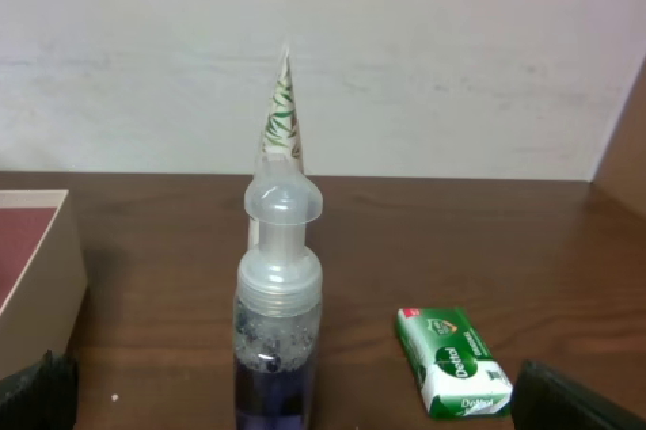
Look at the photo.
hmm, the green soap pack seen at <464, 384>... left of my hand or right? The green soap pack seen at <464, 384>? right.
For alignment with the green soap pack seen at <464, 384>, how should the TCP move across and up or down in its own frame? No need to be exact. Move 11 cm right and 14 cm down.
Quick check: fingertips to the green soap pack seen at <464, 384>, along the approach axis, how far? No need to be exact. Still 14 cm.
